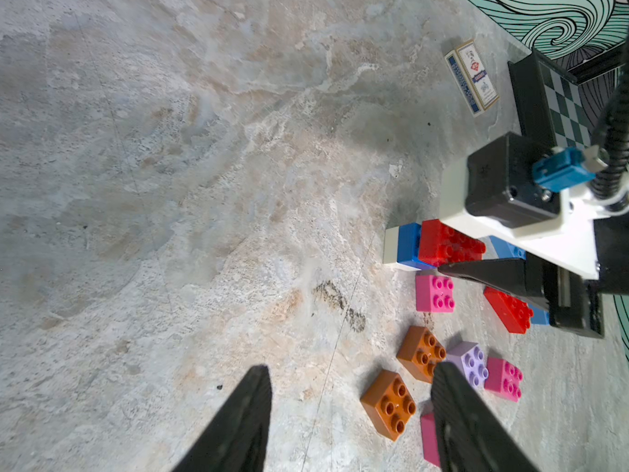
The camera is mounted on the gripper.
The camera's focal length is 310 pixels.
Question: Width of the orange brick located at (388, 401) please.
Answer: The physical width of the orange brick located at (388, 401) comes out to 3.5 centimeters.

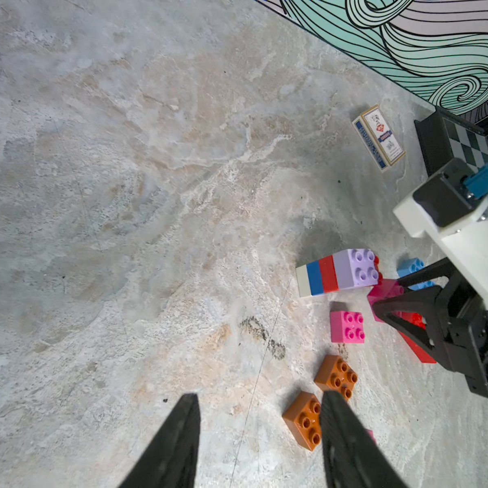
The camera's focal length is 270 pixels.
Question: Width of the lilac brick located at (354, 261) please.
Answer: The physical width of the lilac brick located at (354, 261) comes out to 3.6 centimeters.

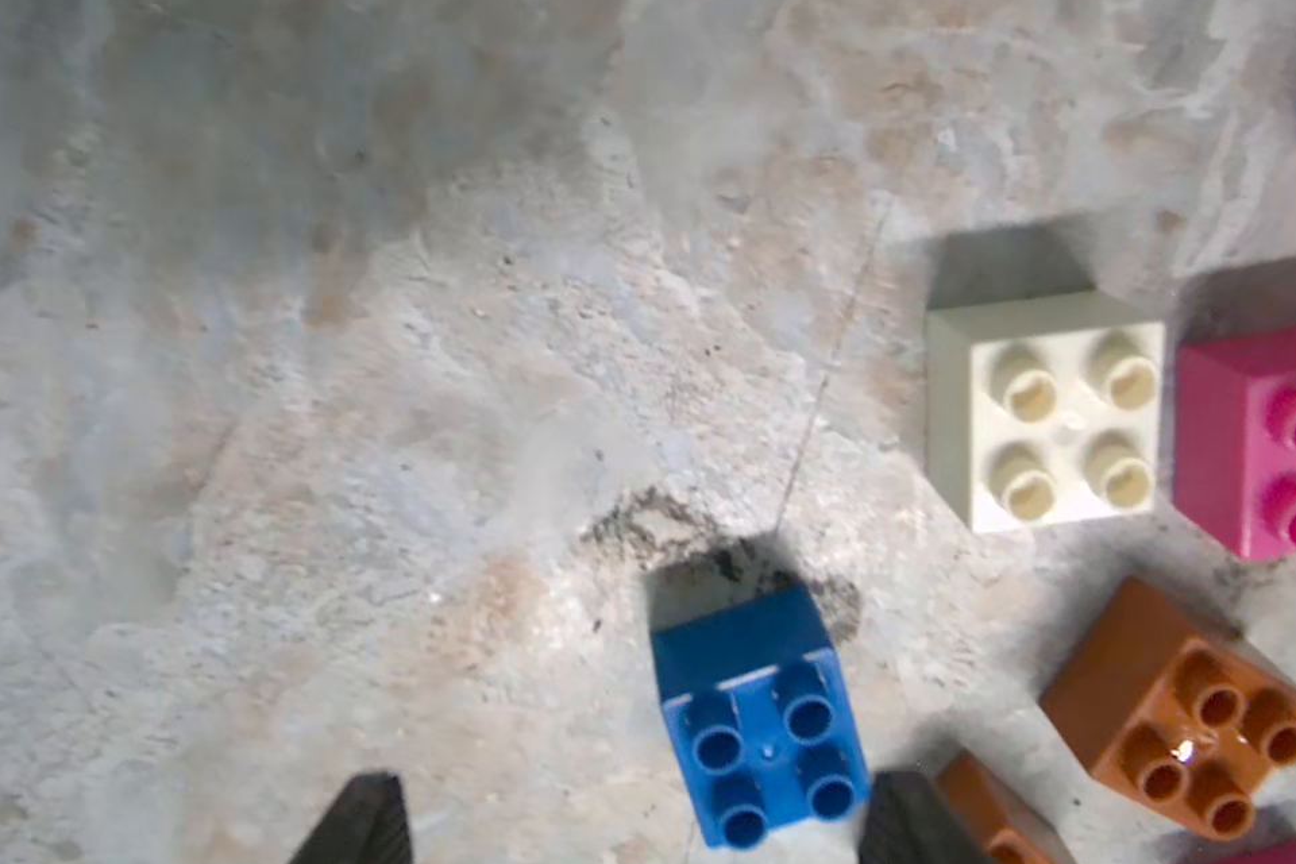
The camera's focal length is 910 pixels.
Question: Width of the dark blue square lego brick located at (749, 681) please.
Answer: The physical width of the dark blue square lego brick located at (749, 681) comes out to 3.1 centimeters.

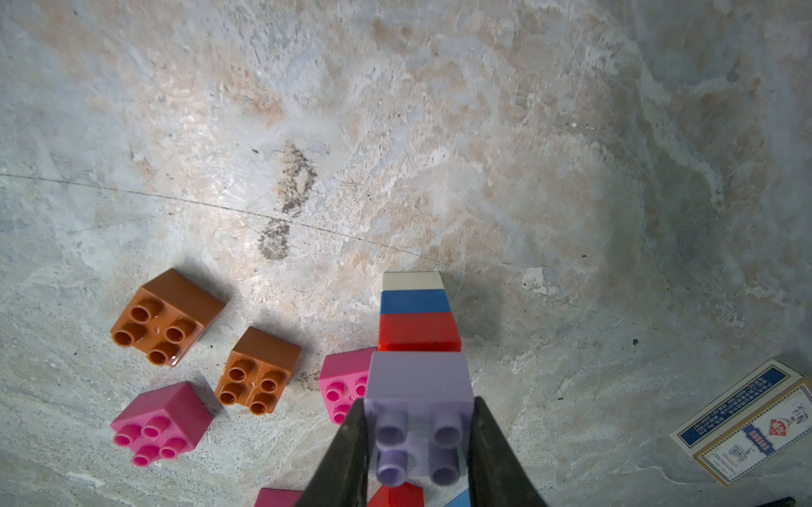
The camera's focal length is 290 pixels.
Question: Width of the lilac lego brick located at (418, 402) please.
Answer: The physical width of the lilac lego brick located at (418, 402) comes out to 3.0 centimeters.

